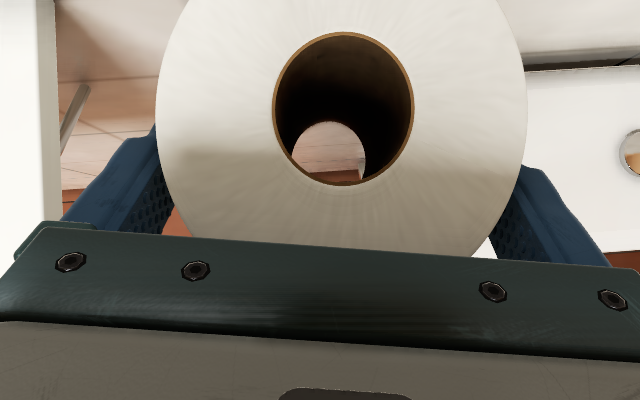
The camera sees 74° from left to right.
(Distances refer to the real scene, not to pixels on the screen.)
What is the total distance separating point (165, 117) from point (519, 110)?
96mm

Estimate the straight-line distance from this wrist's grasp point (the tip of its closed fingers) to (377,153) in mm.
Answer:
22

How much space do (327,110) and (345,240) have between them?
0.311 ft

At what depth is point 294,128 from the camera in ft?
0.604

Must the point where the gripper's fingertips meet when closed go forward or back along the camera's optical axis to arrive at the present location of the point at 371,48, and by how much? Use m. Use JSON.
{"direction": "back", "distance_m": 0.041}

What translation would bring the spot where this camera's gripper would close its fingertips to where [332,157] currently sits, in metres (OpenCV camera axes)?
(0.022, -0.070, 0.779)

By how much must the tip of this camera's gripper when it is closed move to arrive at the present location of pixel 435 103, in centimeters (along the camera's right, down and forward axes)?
(2.6, -0.2, -4.6)

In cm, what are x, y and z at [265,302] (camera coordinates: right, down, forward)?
(-0.9, 1.6, 6.8)

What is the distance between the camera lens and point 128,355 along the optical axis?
0.189 ft

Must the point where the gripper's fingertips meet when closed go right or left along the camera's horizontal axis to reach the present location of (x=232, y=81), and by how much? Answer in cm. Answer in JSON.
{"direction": "left", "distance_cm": 2.9}

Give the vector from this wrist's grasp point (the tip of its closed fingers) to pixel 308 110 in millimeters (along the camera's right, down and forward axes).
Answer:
(-10, -14, 19)

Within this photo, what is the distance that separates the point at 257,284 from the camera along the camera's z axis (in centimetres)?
7.0

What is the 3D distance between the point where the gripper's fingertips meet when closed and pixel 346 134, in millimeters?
550

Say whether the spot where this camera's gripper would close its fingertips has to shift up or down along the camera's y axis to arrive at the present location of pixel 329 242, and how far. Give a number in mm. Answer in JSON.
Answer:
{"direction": "down", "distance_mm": 35}

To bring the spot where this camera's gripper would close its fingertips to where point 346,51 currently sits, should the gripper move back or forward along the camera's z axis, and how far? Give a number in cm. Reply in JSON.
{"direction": "back", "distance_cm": 3.4}

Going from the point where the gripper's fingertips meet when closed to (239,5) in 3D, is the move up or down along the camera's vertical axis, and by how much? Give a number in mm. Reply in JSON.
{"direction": "up", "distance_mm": 29}

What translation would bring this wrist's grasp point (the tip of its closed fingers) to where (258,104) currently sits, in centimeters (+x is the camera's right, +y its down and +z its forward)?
(-2.2, -0.2, -4.7)

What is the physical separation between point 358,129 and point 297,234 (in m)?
0.102

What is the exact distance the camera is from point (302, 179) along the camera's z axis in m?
0.114

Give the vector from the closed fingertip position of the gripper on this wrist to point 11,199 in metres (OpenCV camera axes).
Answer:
(-0.169, 0.024, 0.065)
